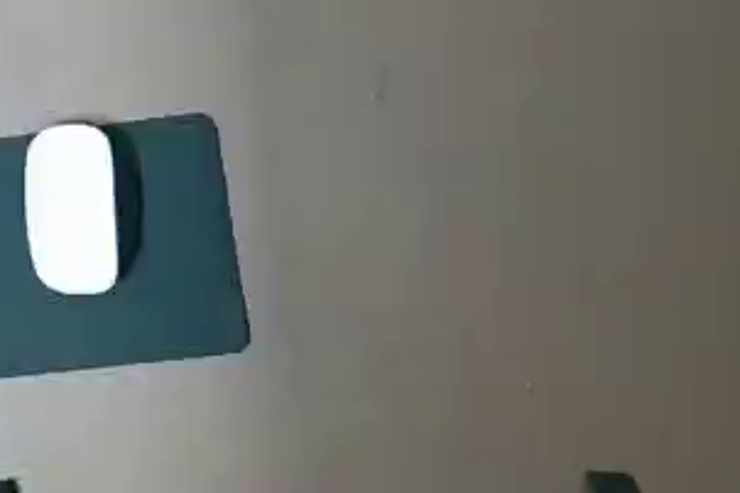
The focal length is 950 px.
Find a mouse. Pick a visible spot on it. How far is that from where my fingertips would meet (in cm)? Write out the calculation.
Where the fingertips would meet: pixel (311, 484), depth ≈ 15.6 cm
Mouse: pixel (72, 207), depth ≈ 61.2 cm
Forward = object depth - fingertip depth = 61.2 - 15.6 = 45.6 cm
Right of the fingertips ≈ -17.9 cm
Down from the fingertips ≈ -1.9 cm
Straight-line distance = sqrt(forward^2 + right^2 + down^2) = sqrt(45.6^2 + (-17.9)^2 + (-1.9)^2) = 49.0 cm
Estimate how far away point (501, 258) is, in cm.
61.8
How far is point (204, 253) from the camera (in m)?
0.629
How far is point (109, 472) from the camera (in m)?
0.655
